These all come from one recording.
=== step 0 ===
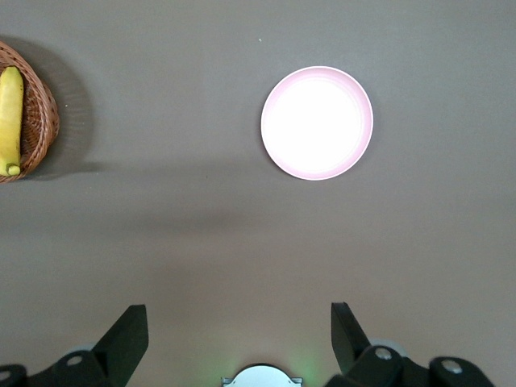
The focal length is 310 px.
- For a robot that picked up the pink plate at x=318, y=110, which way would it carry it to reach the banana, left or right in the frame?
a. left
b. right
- a
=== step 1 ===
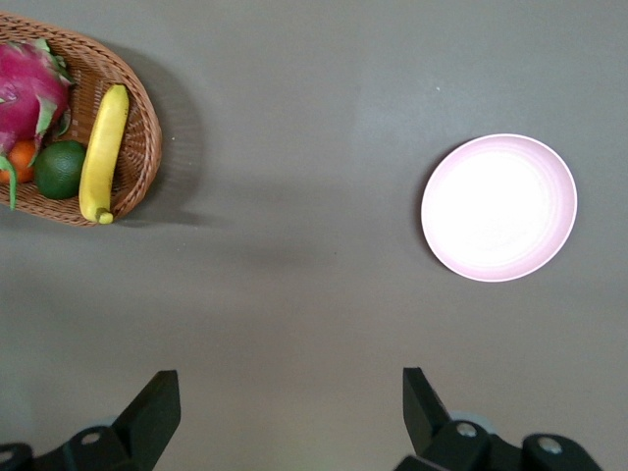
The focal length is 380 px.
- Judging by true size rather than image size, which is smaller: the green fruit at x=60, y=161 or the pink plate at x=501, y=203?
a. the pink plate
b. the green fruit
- b
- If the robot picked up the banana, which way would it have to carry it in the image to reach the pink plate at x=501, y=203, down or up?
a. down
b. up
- a
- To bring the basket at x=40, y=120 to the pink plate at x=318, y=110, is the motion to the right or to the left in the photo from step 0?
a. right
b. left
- a
